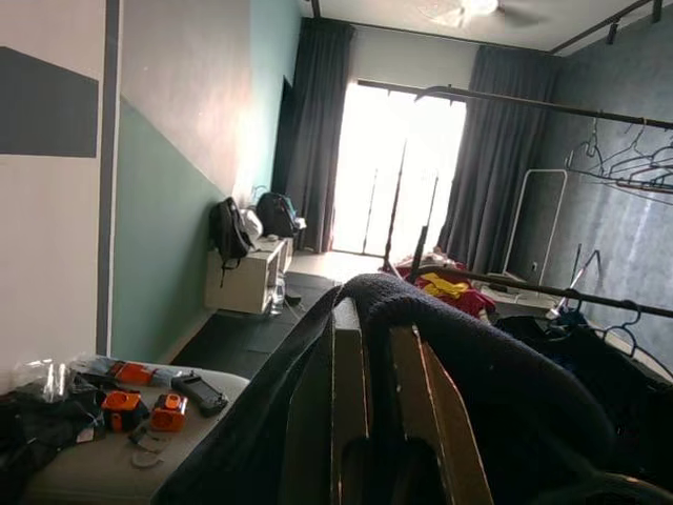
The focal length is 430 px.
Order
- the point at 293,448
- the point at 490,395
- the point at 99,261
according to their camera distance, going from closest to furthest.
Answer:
the point at 293,448 → the point at 490,395 → the point at 99,261

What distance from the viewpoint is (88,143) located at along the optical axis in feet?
3.978

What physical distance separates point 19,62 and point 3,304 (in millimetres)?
545

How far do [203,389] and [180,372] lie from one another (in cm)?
12.6

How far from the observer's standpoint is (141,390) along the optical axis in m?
1.182

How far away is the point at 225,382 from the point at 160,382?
196 millimetres

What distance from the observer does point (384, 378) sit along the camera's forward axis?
0.268 feet

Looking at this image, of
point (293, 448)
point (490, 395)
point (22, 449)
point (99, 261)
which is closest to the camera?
point (293, 448)

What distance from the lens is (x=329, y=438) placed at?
68mm

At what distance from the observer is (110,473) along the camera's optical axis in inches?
36.78

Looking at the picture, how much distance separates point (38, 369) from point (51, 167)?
1.689 ft

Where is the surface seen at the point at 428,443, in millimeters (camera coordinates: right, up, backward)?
(14, -30, -67)

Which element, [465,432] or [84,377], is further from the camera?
[84,377]

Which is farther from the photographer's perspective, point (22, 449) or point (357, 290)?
point (22, 449)

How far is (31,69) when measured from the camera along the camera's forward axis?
38.43 inches

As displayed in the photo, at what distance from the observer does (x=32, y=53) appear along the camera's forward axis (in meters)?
0.975

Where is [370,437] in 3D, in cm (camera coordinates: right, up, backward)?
(0.5, -3.0, -6.9)

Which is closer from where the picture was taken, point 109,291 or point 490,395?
point 490,395

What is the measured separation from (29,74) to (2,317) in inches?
22.08

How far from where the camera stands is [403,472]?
0.220 feet

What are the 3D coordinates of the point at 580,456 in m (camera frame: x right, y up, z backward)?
(0.062, -0.052, -0.109)

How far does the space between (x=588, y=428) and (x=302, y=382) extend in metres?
0.077

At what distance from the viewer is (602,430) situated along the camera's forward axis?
0.352 feet
